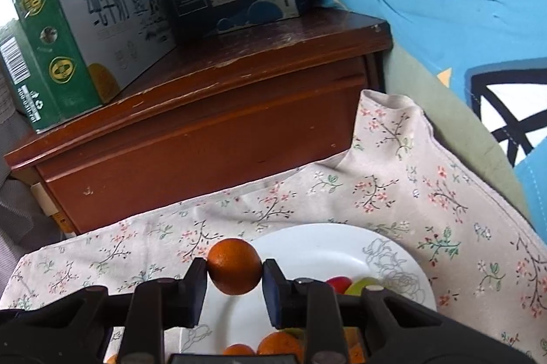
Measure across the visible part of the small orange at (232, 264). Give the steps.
True size: about 2.5 cm
Endpoints: (221, 241), (247, 292)
Apparent size = sqrt((247 - 221)^2 + (292 - 241)^2) = 57 px
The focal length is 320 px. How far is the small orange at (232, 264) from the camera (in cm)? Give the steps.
Distance from the camera = focal length * true size / apparent size = 320 * 2.5 / 57 = 14.0 cm
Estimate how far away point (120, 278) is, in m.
0.35
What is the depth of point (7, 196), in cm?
52.4
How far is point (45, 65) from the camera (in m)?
0.30
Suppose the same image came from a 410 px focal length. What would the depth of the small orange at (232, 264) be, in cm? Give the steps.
Distance from the camera = focal length * true size / apparent size = 410 * 2.5 / 57 = 18.0 cm
